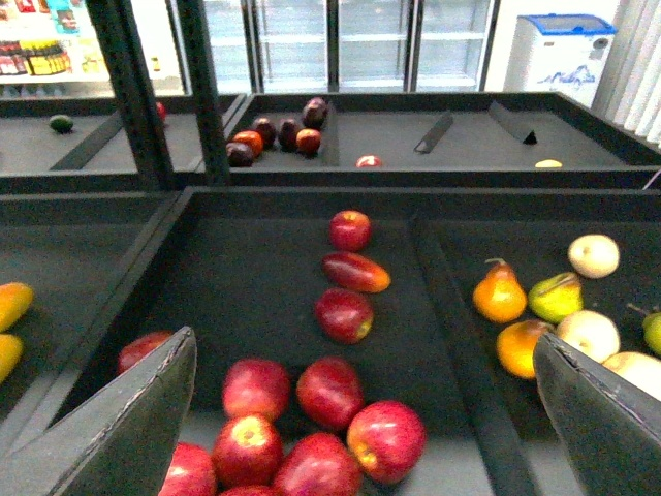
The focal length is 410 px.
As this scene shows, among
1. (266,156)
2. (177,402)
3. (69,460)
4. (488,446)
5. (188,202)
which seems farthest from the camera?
(266,156)

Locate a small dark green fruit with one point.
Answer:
(62,124)

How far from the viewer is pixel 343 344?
2.060ft

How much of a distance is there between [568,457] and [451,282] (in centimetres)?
59.2

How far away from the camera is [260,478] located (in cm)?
41.5

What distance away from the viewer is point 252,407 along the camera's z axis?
1.583 ft

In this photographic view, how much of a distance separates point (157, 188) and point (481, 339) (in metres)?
0.76

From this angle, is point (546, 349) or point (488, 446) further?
point (488, 446)

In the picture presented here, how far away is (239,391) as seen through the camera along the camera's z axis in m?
0.49

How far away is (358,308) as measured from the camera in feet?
2.04

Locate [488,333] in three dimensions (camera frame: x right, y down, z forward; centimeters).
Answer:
(24.4, 12.5, 63.8)

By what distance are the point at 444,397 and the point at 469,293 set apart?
22.4 cm

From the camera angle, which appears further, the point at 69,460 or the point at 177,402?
the point at 177,402

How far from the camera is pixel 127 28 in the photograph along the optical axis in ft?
2.51

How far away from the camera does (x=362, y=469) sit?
440 mm

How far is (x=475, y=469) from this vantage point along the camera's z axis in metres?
0.46

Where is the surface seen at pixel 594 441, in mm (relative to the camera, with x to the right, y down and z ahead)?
(52, 37, 80)

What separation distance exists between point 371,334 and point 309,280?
179 millimetres
